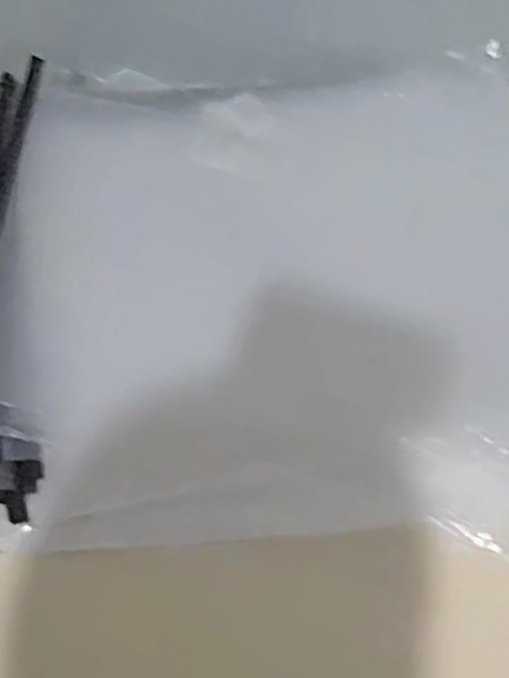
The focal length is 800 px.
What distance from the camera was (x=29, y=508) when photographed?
46.2 cm

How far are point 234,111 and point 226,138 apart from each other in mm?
30

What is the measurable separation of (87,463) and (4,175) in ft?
0.72

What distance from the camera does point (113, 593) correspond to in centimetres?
45.5

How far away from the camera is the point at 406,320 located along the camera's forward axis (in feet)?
1.75

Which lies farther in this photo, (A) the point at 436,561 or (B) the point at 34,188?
(B) the point at 34,188

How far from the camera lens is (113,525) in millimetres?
469

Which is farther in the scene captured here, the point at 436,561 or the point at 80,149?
the point at 80,149

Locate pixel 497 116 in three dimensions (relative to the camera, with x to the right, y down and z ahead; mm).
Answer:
(184, -168, 601)

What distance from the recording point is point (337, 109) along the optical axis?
0.60m

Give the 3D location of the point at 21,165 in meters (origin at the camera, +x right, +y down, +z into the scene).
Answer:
(-0.166, -0.124, 0.561)

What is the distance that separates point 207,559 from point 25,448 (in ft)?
0.41

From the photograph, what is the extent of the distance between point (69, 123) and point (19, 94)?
0.05m

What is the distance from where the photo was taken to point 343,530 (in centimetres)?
47.0

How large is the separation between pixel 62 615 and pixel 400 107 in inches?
16.78

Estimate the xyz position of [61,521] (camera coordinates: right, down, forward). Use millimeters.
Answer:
(-112, 105, 465)

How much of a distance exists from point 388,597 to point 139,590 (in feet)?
0.46

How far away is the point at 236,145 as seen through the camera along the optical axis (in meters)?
0.59

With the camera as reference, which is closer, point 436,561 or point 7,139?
point 436,561

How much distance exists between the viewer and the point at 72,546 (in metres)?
0.46

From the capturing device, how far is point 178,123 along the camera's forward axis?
592 mm
